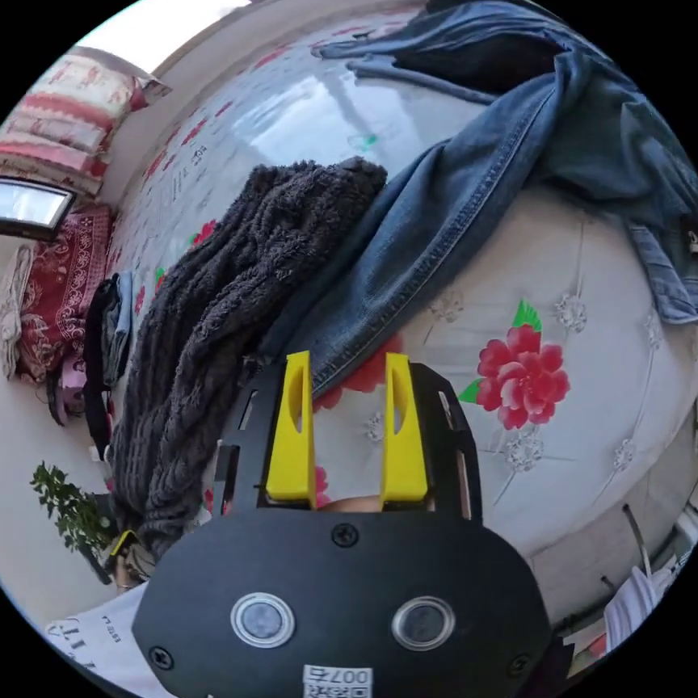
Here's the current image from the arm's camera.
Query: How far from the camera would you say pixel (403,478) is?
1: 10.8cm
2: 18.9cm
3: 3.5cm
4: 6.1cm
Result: 4
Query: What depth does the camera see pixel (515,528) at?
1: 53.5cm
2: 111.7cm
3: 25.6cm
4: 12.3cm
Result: 4
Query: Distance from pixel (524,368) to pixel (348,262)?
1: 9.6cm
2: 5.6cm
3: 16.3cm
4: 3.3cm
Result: 3
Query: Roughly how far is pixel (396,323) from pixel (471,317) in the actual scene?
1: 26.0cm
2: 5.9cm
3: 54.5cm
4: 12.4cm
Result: 2
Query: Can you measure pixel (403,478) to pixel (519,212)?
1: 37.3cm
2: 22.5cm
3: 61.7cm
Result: 2
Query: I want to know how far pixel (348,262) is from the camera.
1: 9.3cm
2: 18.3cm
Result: 2
